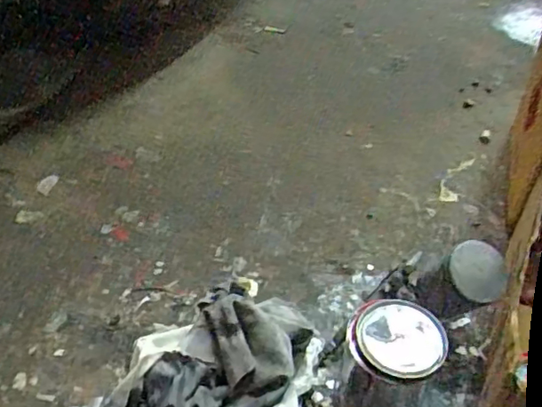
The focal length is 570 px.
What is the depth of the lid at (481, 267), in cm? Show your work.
Endpoints: (477, 240), (477, 303)
Physical size ≈ 7.6 cm
Size in the image = 303 - 240 = 63 px
Depth = focal length * physical size / size in the image = 570 * 7.6 / 63 = 68.8 cm
